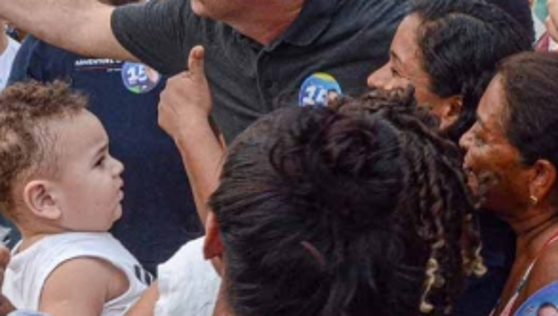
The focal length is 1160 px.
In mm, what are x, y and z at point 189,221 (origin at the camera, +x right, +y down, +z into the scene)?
(-303, 216, 3949)

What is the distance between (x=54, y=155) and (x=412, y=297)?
1.35 m

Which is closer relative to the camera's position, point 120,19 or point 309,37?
point 309,37

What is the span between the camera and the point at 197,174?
8.34 feet

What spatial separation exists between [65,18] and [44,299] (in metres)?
1.34

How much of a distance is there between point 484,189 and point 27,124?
3.59 ft

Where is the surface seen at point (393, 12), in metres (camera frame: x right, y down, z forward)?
(0.28, -0.36, 2.85)

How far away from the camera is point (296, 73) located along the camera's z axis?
113 inches

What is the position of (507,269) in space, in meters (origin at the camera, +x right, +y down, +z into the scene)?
(0.46, 0.22, 2.32)

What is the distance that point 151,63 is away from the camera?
337 centimetres

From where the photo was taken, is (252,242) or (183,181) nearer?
(252,242)

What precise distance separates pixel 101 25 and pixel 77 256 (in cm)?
115

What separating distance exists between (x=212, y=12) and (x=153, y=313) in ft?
3.29

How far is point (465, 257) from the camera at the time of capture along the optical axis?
187cm

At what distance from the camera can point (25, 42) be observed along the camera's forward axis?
4236mm

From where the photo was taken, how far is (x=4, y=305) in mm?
2432

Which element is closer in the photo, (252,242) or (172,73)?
(252,242)

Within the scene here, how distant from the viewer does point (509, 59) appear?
2.16m

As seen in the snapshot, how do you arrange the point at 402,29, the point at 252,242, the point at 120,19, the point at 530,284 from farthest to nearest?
the point at 120,19 > the point at 402,29 > the point at 530,284 > the point at 252,242

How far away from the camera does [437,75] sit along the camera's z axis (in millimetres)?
2326

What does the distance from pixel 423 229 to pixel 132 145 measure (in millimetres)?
2423

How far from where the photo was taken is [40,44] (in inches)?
165

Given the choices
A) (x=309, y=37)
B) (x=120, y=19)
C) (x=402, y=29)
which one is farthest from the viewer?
(x=120, y=19)
